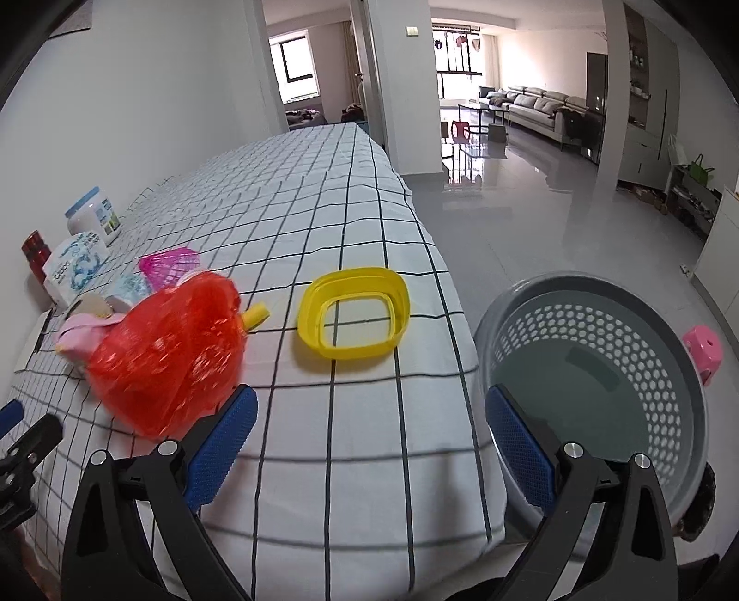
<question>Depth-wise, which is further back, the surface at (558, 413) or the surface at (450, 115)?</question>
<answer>The surface at (450, 115), I'd say.</answer>
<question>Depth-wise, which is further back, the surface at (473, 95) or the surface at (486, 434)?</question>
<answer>The surface at (473, 95), I'd say.</answer>
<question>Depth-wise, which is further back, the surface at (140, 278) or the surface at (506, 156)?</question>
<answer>The surface at (506, 156), I'd say.</answer>
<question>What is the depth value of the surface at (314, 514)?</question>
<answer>Approximately 11.2 centimetres.</answer>
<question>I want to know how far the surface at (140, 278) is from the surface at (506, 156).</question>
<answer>I get 352.4 centimetres.</answer>
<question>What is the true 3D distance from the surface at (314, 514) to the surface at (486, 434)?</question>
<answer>My estimate is 9.8 centimetres.</answer>
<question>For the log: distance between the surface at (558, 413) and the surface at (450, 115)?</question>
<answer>Estimated: 499.7 centimetres.</answer>
